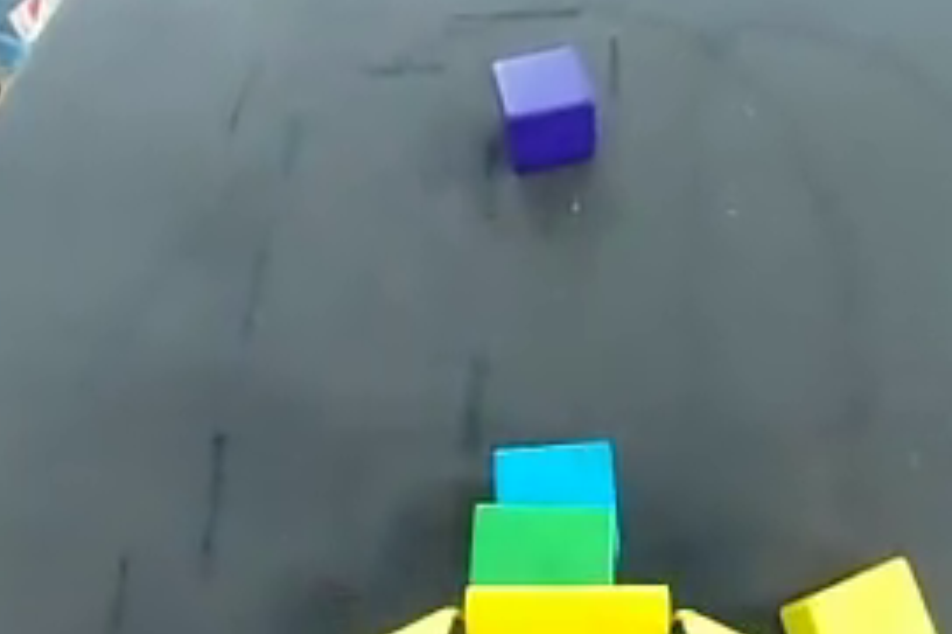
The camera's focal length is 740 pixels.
open gripper how much for the purple cube? No need to be exact. Tell me briefly.
Around 3 centimeters, I'd say.
